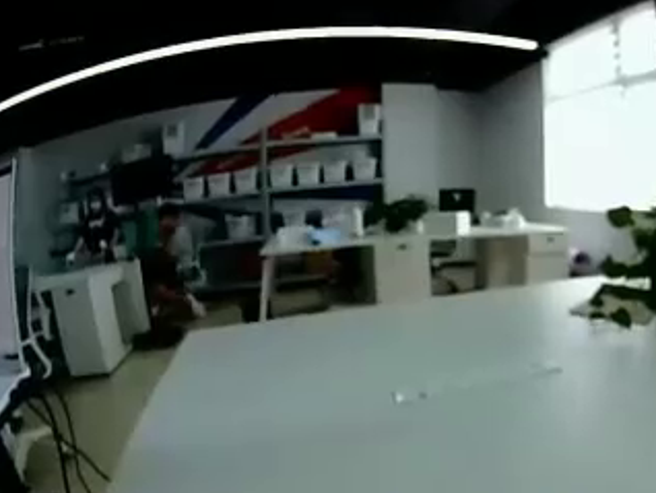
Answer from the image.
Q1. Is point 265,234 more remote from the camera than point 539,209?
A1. Yes

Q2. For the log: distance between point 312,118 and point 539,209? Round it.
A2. 3.1 metres

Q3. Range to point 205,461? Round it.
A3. 0.5 metres

